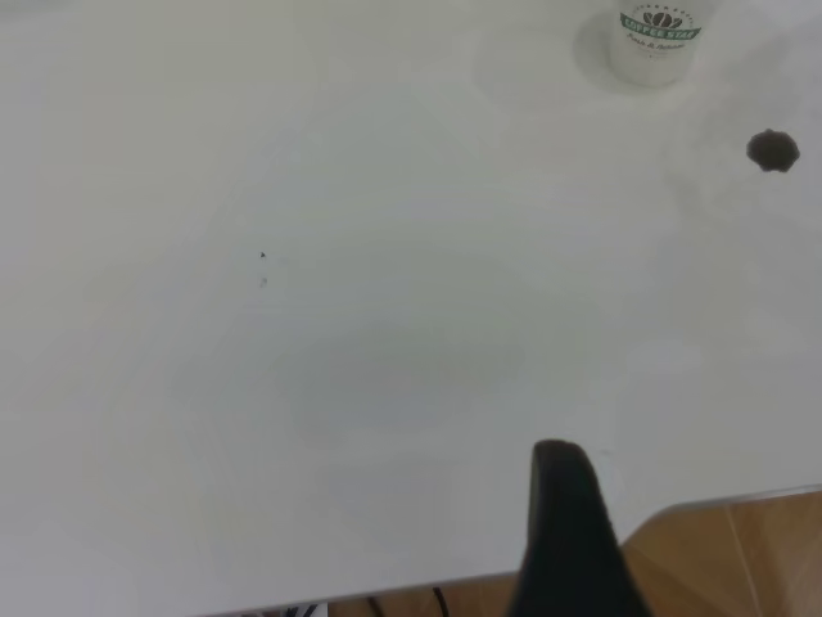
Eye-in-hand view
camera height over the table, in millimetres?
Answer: The camera is at 477mm.
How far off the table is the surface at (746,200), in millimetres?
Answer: Its height is 0mm.
